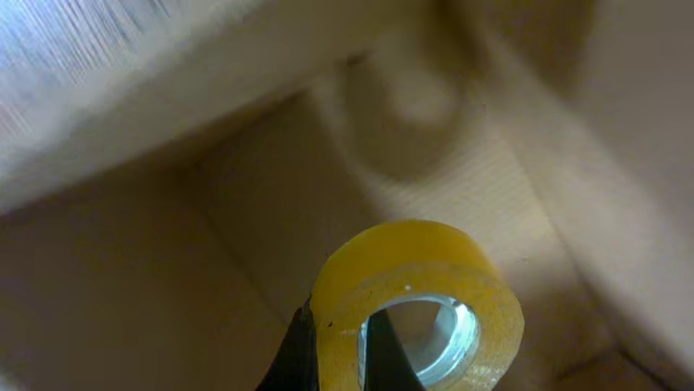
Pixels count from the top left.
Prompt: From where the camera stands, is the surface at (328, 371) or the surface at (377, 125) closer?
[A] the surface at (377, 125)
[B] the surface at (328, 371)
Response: B

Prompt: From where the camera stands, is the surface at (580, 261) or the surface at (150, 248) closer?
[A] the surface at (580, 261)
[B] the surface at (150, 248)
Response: B

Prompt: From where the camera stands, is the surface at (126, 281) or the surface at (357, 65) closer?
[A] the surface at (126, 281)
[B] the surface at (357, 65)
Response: A

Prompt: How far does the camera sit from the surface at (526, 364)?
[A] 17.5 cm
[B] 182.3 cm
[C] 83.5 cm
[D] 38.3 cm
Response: A

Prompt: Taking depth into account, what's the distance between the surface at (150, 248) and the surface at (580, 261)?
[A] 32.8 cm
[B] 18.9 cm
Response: B

